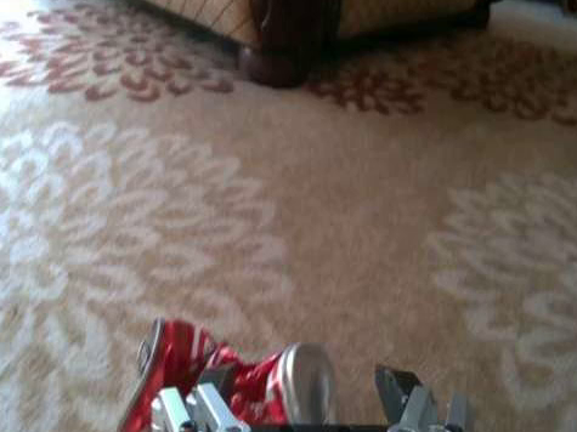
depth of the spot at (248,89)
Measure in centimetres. 64.2 centimetres
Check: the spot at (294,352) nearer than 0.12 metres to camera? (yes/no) No
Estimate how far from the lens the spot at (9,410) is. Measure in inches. 8.7 inches
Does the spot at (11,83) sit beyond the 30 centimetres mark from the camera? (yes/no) Yes
